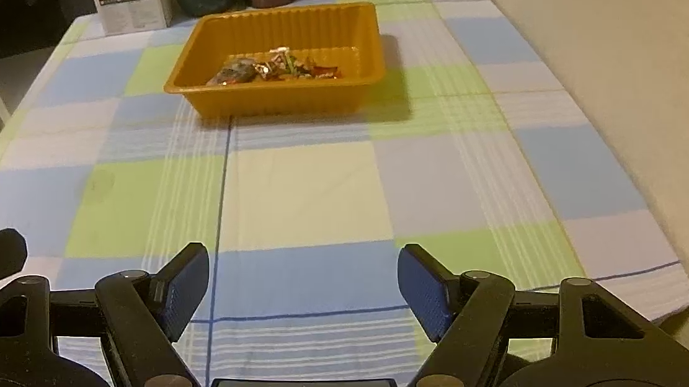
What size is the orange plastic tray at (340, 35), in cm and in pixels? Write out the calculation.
Actual size ~ 27.0 cm
Edge pixels: (173, 68), (383, 55)
Apparent size = sqrt((383 - 173)**2 + (68 - 55)**2) = 210 px
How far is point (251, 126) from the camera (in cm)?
58.5
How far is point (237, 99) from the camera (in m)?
0.57
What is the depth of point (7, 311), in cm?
7.1
